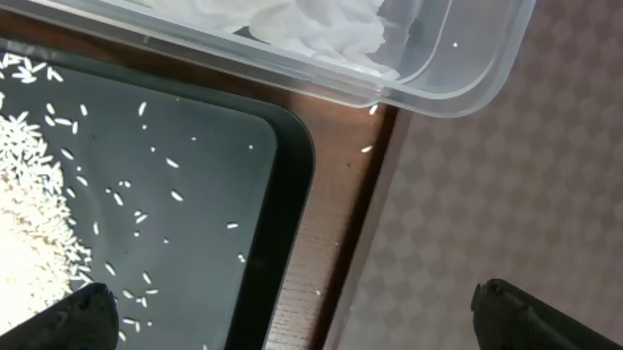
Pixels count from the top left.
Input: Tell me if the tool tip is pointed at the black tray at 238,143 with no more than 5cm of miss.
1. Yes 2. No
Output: 1. Yes
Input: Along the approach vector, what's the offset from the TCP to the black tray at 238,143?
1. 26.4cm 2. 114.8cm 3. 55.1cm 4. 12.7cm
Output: 4. 12.7cm
